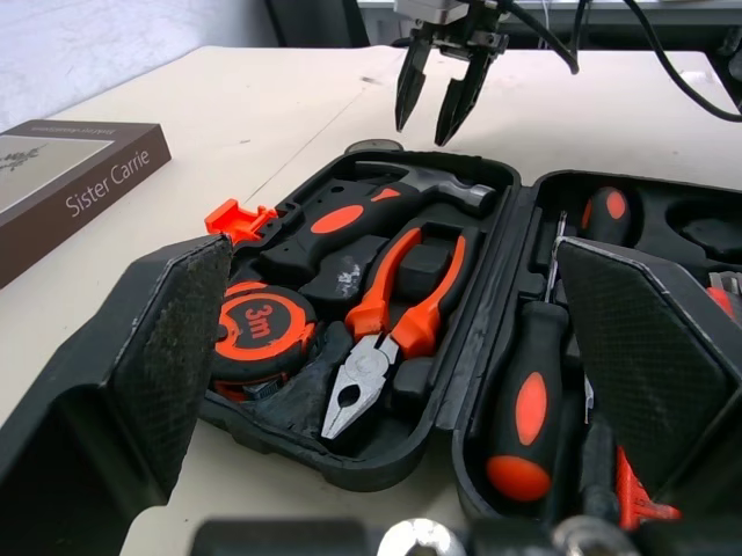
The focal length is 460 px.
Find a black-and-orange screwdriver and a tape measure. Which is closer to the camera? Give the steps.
Black-and-orange screwdriver: pixel (524, 434), depth ≈ 16.7 cm
Tape measure: pixel (267, 321), depth ≈ 22.0 cm
Compare the depths: 16.7 < 22.0
Closer: black-and-orange screwdriver
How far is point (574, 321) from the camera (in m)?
0.09
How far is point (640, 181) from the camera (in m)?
0.28
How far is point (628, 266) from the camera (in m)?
0.07
